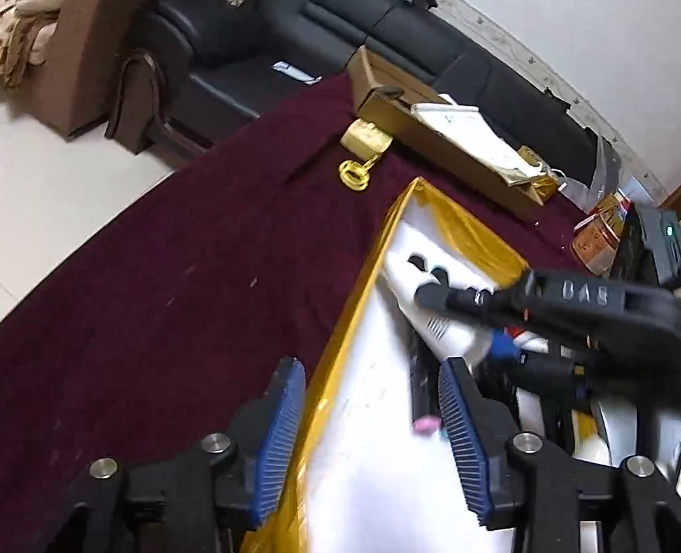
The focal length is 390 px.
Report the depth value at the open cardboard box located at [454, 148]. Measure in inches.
17.0
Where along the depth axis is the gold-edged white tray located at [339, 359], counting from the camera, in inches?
6.5
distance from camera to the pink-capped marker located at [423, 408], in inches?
8.4
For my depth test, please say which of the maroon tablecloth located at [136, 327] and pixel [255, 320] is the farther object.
pixel [255, 320]
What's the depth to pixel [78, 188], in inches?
40.4
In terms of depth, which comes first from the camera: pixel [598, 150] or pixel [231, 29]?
pixel [231, 29]
